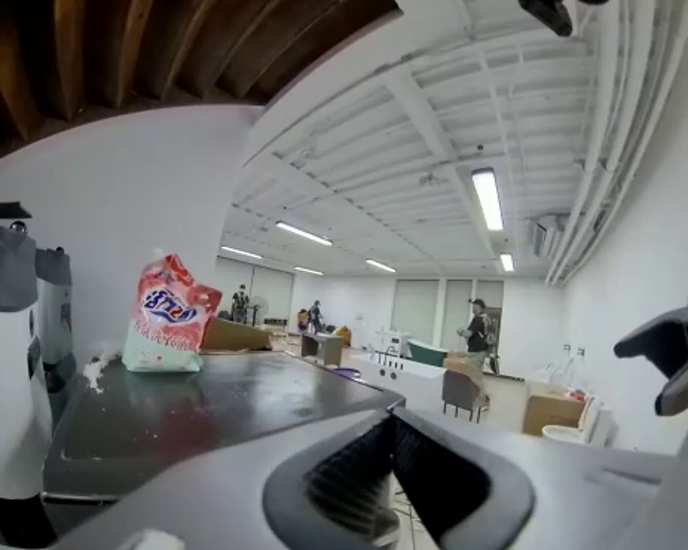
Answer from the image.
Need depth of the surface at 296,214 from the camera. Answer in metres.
Approximately 3.88 m.
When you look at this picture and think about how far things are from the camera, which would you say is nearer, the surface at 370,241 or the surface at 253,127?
The surface at 253,127 is in front.
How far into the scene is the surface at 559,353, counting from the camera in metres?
Its depth is about 3.07 m.
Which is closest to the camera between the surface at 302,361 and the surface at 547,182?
It's the surface at 302,361.
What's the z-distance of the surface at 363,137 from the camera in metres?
It's about 1.95 m away.
